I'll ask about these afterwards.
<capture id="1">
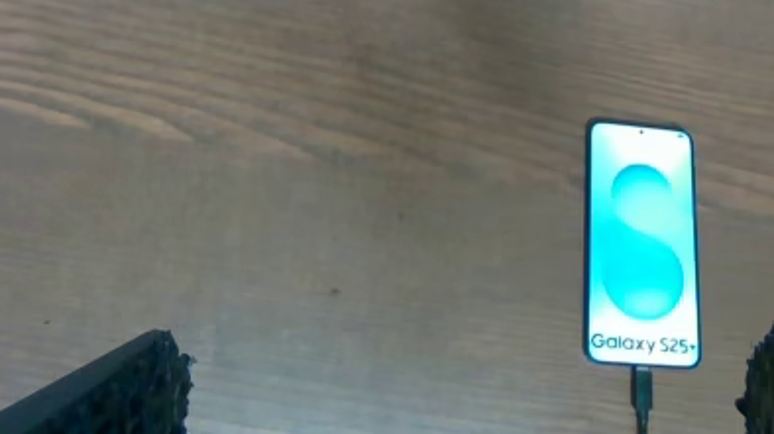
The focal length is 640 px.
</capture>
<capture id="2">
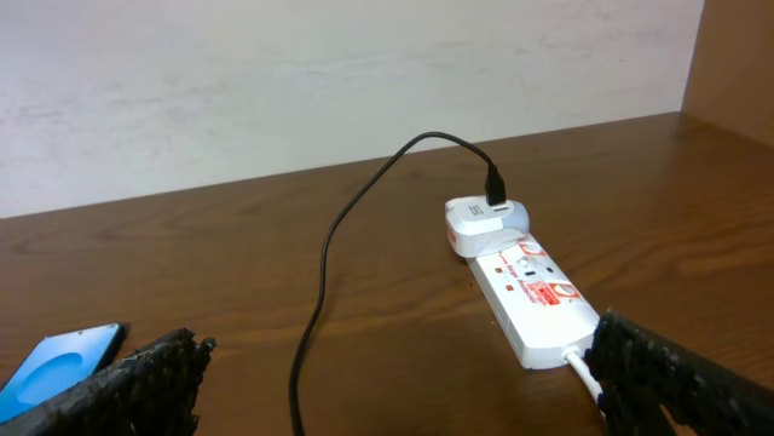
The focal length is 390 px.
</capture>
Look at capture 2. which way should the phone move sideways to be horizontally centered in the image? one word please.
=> Right.
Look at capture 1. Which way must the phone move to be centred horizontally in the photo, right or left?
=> Left.
